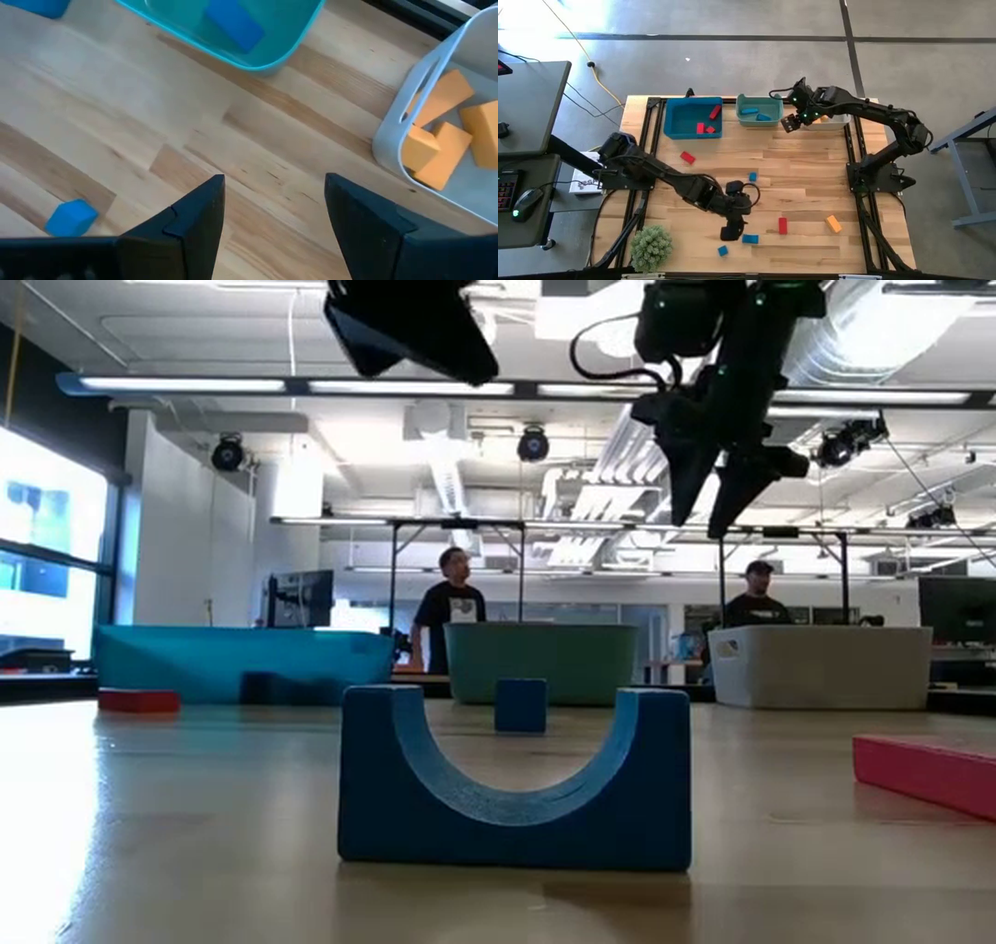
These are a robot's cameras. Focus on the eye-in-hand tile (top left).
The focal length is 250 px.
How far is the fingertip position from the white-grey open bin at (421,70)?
198 millimeters.
